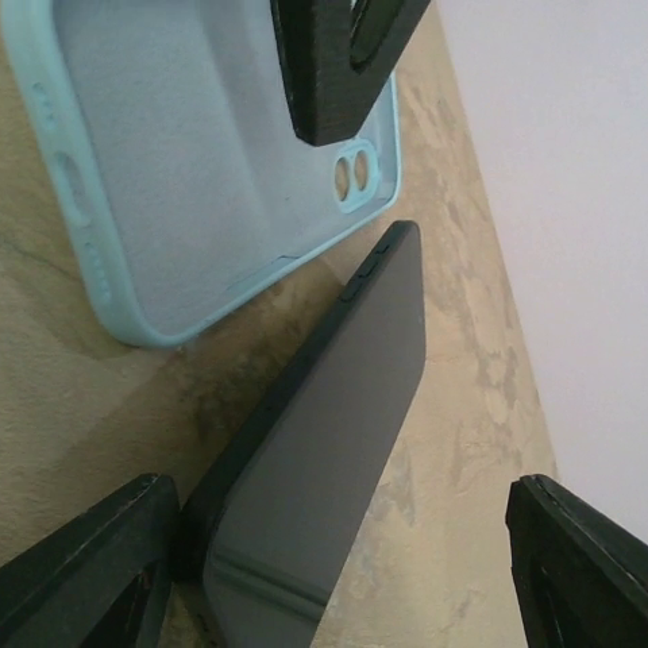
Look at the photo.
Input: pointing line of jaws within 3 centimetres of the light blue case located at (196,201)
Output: no
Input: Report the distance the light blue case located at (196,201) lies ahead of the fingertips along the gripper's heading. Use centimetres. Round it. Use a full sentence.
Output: Measured along the approach axis, the fingertips are short of the light blue case located at (196,201) by 6 centimetres.
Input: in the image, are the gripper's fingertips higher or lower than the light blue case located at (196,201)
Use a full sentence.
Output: In the image, the gripper's fingertips appear lower than the light blue case located at (196,201).
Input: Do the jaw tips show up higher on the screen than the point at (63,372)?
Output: No.
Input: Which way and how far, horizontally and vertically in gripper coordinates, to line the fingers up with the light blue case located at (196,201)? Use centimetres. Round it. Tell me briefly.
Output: It's 4 centimetres left and 4 centimetres up.
